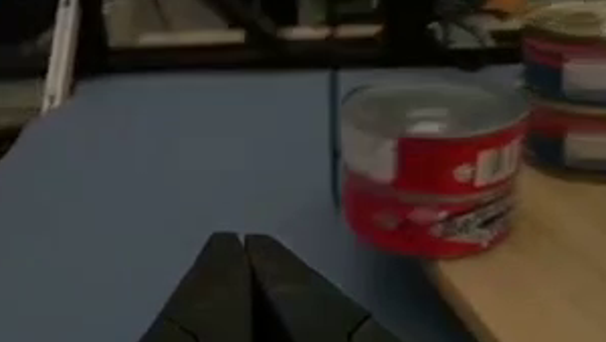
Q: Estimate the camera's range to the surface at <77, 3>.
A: 27.5 in
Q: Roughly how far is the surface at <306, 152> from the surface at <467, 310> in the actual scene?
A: 9.9 in
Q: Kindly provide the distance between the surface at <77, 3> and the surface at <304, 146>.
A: 13.8 in
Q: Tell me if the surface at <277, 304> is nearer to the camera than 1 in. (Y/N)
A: N
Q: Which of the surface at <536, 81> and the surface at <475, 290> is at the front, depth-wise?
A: The surface at <475, 290>
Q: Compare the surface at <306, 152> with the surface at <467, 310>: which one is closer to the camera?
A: The surface at <467, 310>
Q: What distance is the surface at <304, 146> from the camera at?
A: 20.5 in
